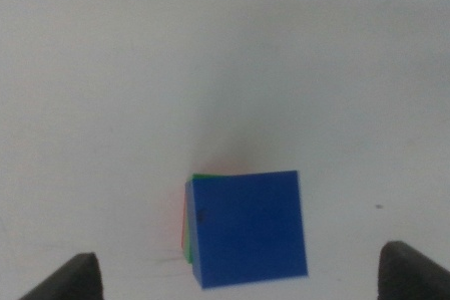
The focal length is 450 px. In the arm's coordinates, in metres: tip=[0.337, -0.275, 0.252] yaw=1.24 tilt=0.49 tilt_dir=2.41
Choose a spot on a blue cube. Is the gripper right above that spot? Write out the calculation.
Blue cube: pixel (249, 229)
Going straight down, the gripper lands at: (200, 250)
Offset right in the image ~ 0.024 m
Offset up in the image ~ 0.009 m
Image right, in the arm's axes = (cos(yaw), sin(yaw)) = (cos(1.24), sin(1.24)) = (0.325, 0.946)
Image up, in the arm's axes = (-sin(yaw), cos(yaw)) = (-0.946, 0.325)
Move = offset right * image right + offset up * image up = 0.024 * (0.325, 0.946) + 0.009 * (-0.946, 0.325) = (-0.001, 0.026) m
New position = tip + move = (0.337, -0.275) + (-0.001, 0.026) = (0.336, -0.249) m
Distance to move = sqrt((-0.001)**2 + 0.026**2) = 0.026 m
Lined up (within 0.02 m)? 0.026 >= 0.02, so no
